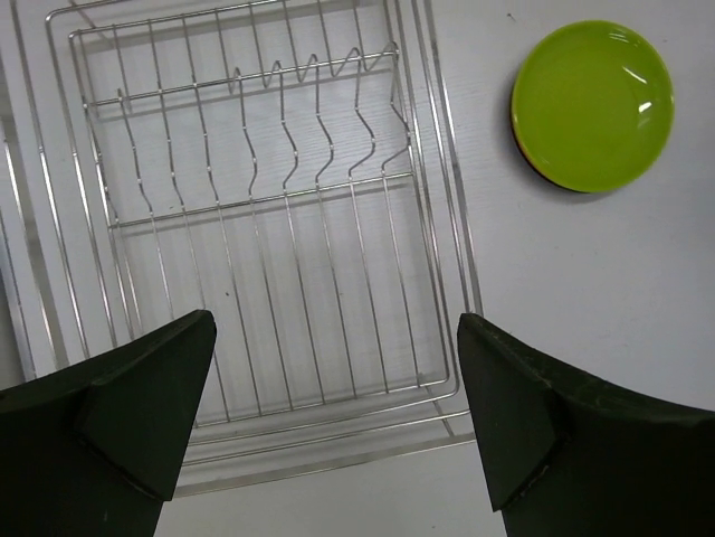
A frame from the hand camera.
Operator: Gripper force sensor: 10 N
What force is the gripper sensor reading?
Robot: 10 N
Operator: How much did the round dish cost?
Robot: I can't tell its price from a photo.
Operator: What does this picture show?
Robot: A metal wire rack and a shiny green plate sit on a pale surface, with two dark gripper fingers in the foreground.
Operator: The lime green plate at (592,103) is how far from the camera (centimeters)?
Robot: 40.7 centimetres.
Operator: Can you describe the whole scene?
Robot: The camera looks down at a light-coloured surface with a silver wire rack on the left and in the middle, and nothing is resting in the rack. A glossy green plate lies to the right of the rack, near the top of the view. Two black gripper fingers reach in from the lower left and lower right.
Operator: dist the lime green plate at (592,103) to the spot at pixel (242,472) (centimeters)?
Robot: 48.6 centimetres.
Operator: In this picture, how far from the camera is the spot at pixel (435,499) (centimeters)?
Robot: 43.6 centimetres.
